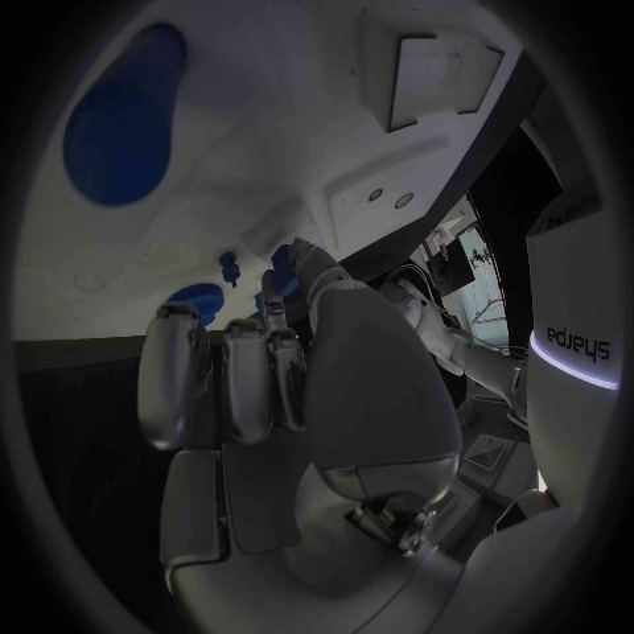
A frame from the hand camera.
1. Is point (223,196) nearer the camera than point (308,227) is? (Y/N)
Y.
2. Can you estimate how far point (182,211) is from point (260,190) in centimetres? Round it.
4 cm.
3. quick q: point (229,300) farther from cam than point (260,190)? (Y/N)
Y.
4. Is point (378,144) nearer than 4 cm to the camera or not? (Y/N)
N.
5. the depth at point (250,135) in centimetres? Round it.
6 cm.
